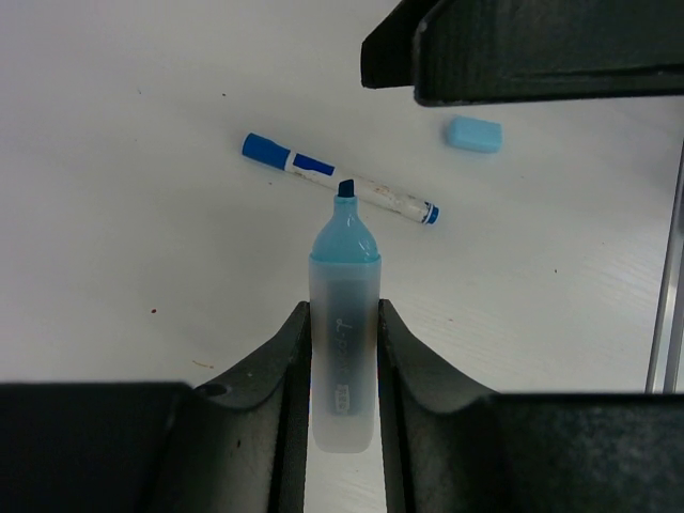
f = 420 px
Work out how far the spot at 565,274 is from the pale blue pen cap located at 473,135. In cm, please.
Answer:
12.9
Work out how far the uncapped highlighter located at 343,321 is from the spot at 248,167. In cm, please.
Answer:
19.1
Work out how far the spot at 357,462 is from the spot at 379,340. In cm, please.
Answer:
17.2
